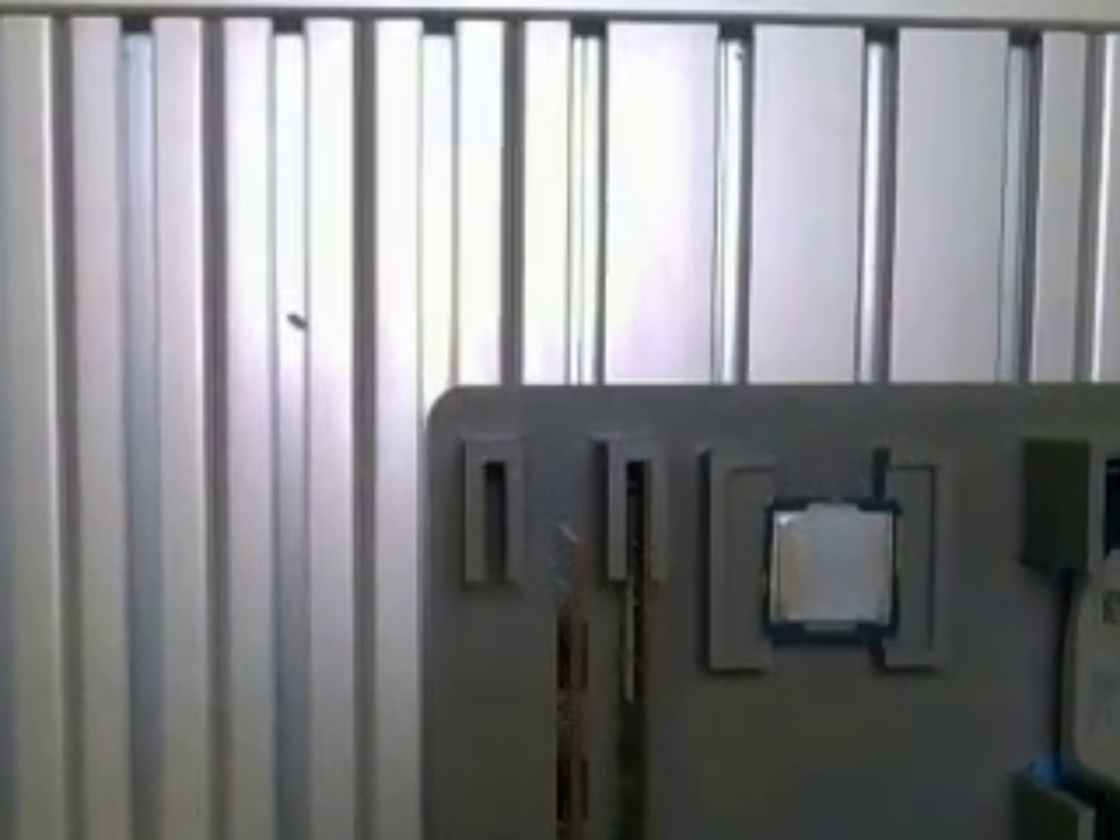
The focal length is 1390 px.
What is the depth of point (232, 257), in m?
0.37
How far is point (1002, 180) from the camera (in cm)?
37.0
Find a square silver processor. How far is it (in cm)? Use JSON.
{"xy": [827, 547], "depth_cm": 35.8}
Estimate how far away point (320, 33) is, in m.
0.36
